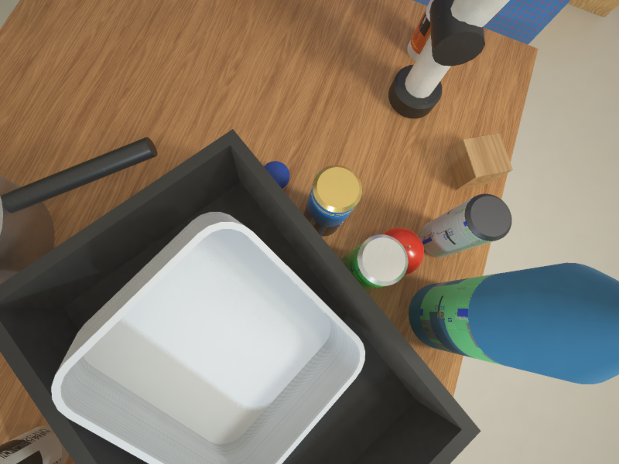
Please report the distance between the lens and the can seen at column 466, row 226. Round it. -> 0.39 m.
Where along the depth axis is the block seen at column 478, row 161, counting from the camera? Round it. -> 0.49 m.
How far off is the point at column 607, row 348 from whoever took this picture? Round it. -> 0.22 m.
